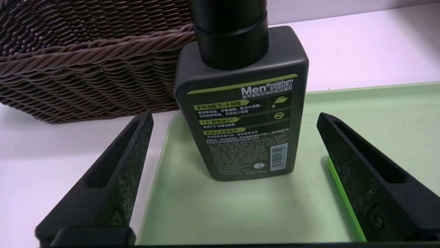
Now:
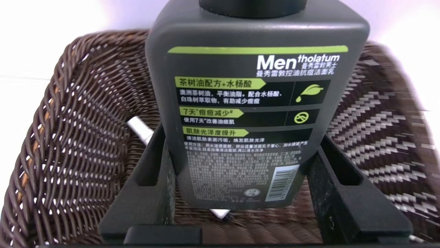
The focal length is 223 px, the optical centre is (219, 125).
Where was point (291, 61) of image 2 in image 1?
moved
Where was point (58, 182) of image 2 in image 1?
out of view
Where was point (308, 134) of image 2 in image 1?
on the gripper
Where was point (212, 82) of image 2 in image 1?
moved
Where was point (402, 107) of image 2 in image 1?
out of view
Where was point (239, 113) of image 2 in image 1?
moved
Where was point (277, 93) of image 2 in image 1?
moved
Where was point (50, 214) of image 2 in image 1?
out of view
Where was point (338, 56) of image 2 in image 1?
moved
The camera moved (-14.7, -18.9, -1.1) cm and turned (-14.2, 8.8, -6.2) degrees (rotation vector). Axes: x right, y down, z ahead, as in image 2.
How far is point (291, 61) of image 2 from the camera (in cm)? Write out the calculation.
Same point in image 1: it moved, so can't triangulate
Depth by eye ≈ 6.3 cm
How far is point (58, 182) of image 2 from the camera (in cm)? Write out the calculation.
Same point in image 1: out of view, so can't triangulate
Depth by eye ≈ 16.7 cm
